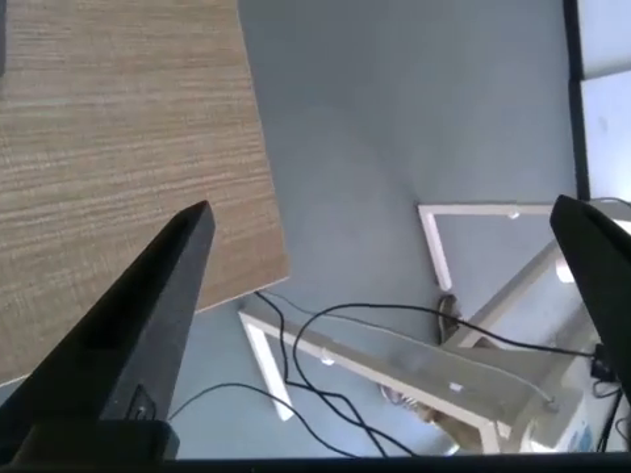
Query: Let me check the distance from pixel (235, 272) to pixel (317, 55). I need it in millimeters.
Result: 1031
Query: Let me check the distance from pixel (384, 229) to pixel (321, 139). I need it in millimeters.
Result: 359
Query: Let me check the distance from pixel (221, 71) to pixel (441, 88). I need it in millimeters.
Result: 1376
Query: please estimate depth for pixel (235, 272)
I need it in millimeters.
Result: 273
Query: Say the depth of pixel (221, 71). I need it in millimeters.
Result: 260
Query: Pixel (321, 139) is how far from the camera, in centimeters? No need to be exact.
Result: 119
